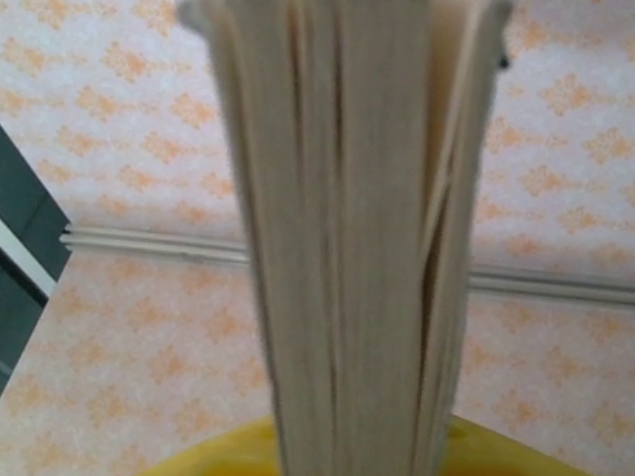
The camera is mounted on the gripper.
Relative to point 621,99, point 501,387 is further back by 227 millimeters.
Of point 573,85 and point 566,183, the one sitting further away is point 566,183.
The distance between the camera and point 607,116 comes out to 619 millimeters.
The distance separating point 607,116 and point 118,119 is roughly 593 millimeters.
The real-world distance between point 501,387 and point 621,99 is approximately 421 millimeters.
